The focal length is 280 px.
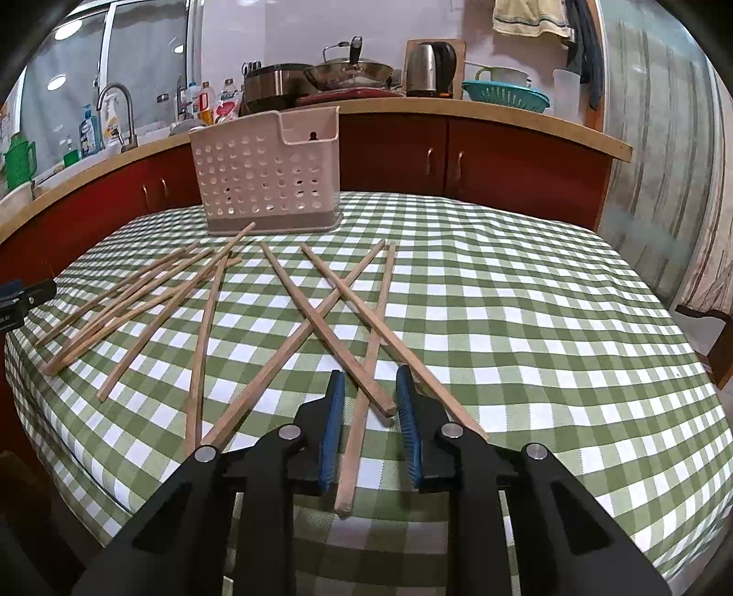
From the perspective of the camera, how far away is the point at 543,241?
0.31 metres

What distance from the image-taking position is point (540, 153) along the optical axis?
1.420 ft

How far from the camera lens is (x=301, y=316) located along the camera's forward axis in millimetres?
193

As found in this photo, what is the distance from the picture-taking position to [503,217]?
364mm

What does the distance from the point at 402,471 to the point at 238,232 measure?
32.5cm

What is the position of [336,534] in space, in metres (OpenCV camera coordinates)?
(-0.012, 0.087, 0.083)

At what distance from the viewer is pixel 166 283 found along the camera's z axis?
0.783 ft

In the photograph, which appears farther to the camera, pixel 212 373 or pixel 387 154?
pixel 387 154

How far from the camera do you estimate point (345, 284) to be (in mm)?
214

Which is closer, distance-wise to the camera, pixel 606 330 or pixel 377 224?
pixel 606 330

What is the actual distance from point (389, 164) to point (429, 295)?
1.805 ft

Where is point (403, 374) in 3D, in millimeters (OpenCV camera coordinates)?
(15, 27, 117)

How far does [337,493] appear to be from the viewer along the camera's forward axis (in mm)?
94

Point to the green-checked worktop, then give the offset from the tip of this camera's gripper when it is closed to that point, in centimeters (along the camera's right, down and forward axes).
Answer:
(526, 321), offset (11.5, -2.8, 5.5)

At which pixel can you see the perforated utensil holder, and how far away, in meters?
(265, 183), 0.286 meters

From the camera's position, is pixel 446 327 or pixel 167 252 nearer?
pixel 446 327

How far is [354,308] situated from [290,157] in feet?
0.63

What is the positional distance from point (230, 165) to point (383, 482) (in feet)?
1.11

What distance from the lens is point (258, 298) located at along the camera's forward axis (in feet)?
0.69
